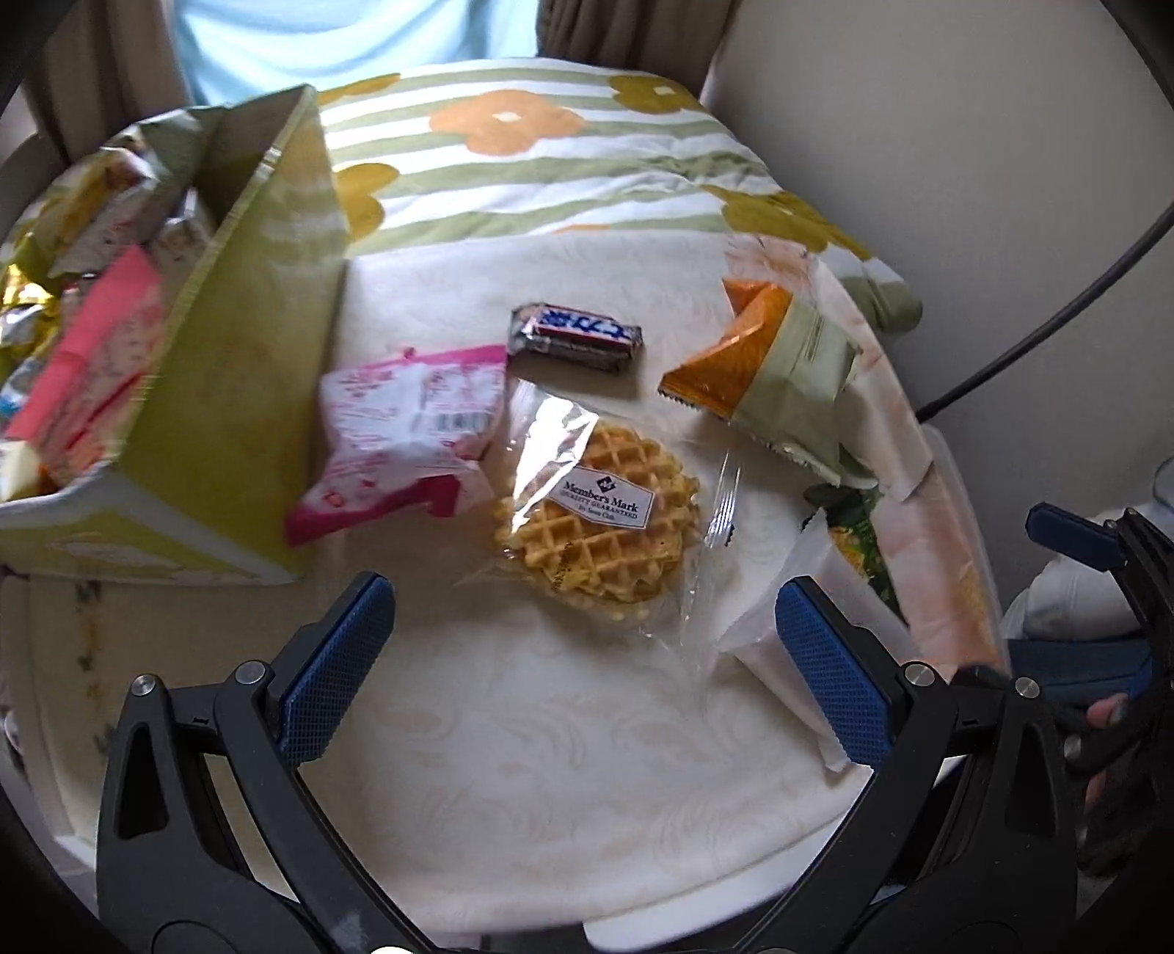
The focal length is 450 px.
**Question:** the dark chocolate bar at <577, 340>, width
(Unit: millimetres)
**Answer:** approx. 31mm

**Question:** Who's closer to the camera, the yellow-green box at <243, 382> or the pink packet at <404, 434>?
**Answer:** the yellow-green box

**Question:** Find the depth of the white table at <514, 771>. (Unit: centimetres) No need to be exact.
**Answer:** approx. 17cm

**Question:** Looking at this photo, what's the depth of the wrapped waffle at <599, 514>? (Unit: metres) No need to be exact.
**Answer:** approx. 0.19m

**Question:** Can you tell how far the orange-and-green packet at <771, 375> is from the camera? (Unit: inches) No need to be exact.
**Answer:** approx. 8in

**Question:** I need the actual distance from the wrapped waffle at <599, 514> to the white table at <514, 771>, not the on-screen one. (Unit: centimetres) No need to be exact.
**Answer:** approx. 13cm

